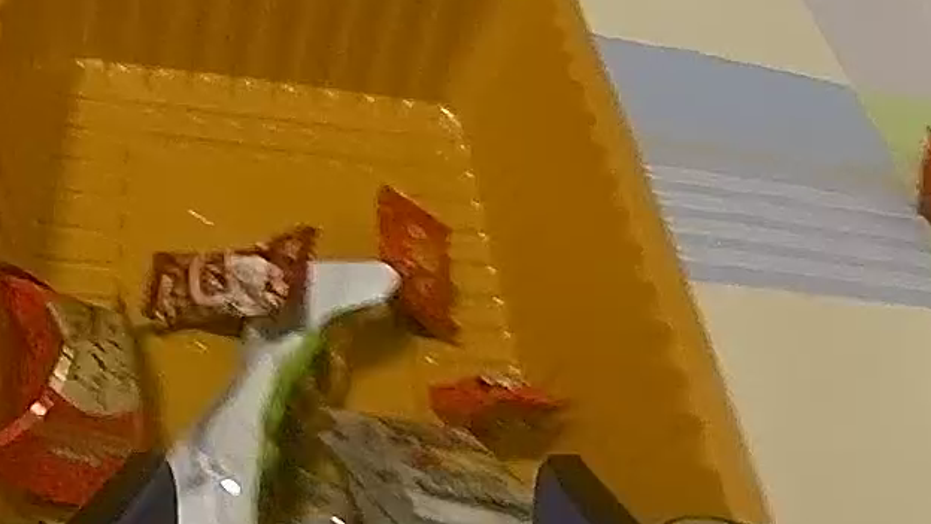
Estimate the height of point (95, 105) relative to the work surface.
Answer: 0 millimeters
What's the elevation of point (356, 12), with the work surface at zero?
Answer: 30 millimeters
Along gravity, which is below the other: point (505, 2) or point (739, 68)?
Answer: Point (739, 68)
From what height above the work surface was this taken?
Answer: 273 millimeters
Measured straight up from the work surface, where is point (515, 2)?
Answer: 45 millimeters
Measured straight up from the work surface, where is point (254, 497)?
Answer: 35 millimeters
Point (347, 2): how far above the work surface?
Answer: 33 millimeters
